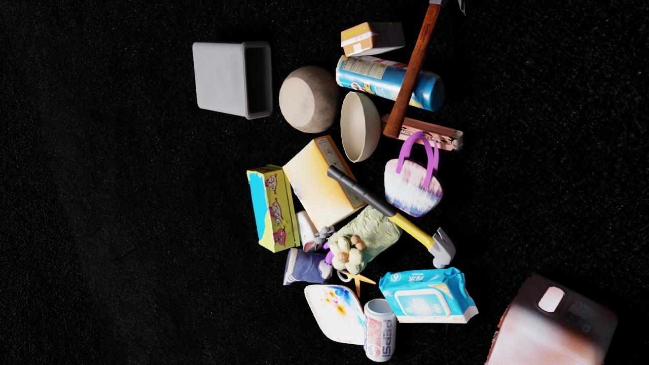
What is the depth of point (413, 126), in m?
0.918
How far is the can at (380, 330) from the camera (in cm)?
113.6
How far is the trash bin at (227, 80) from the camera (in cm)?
125.0
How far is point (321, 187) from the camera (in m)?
1.100
